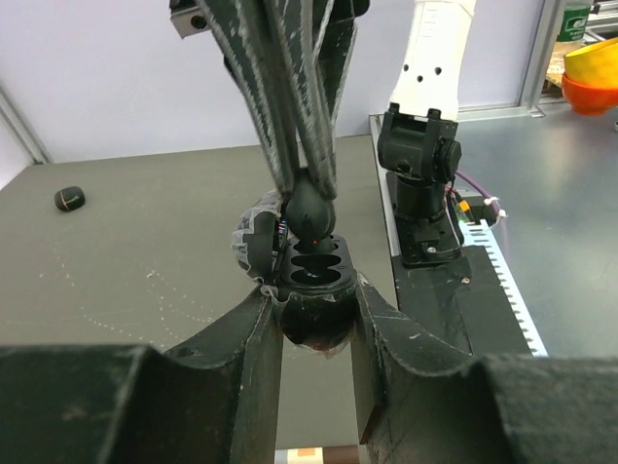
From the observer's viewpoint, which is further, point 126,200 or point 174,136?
point 174,136

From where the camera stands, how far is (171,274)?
49.5 cm

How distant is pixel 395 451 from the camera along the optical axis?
66 mm

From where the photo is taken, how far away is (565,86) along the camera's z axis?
2.115 ft

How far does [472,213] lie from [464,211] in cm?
1.1

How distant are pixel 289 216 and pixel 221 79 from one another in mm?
685

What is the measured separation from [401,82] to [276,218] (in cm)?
34.5

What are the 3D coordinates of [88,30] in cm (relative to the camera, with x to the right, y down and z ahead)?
(-39.2, -35.6, 67.3)

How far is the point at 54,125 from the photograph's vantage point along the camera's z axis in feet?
2.61

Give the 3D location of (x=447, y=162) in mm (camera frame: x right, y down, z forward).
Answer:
(149, -75, 405)

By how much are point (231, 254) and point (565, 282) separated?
40.0 cm

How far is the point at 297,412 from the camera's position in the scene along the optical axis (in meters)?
0.34

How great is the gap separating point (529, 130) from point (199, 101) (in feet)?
2.01

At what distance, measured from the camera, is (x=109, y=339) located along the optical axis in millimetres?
428

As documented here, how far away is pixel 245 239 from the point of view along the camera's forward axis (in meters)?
0.11

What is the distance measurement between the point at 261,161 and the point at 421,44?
37.1 centimetres

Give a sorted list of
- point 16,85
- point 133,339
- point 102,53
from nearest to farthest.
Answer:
1. point 133,339
2. point 102,53
3. point 16,85

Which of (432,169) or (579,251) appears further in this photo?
(579,251)

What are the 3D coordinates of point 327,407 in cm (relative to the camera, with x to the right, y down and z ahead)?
(1.7, 15.9, 34.1)

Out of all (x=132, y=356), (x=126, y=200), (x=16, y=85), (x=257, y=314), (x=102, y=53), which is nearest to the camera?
(x=132, y=356)

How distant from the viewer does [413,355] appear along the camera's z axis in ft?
0.24

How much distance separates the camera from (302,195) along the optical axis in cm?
10.8
